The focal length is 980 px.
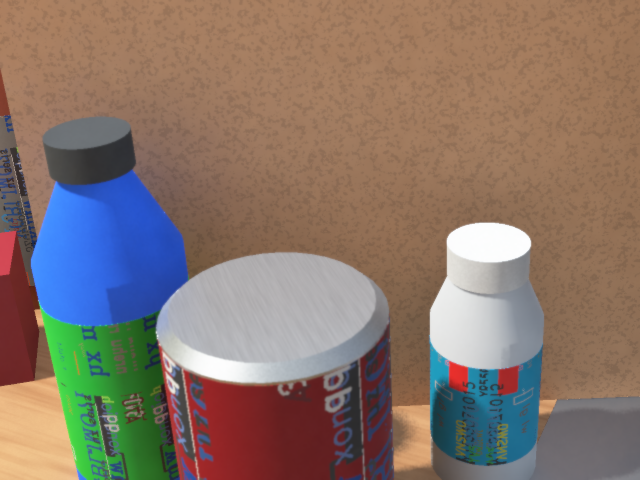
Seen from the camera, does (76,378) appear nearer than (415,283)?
Yes

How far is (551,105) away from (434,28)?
5.4 cm

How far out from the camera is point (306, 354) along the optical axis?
0.930ft

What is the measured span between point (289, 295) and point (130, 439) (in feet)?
0.32

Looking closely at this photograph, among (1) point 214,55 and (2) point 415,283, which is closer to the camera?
(1) point 214,55

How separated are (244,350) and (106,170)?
0.09 metres

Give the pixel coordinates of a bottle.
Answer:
[485, 358]

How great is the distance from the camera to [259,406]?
0.28m

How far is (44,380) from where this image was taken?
1.540ft

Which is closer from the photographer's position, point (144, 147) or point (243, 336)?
point (243, 336)

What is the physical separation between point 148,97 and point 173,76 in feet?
0.04

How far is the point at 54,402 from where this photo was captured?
453 millimetres

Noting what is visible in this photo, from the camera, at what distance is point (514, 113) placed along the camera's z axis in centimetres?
37.1

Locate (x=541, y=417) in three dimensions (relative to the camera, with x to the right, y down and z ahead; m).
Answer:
(0.096, 0.077, 0.424)

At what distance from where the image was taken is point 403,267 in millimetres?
403

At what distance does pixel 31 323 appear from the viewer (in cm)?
48.6

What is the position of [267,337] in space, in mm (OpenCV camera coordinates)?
(-16, 29, 293)

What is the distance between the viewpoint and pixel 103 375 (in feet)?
1.15
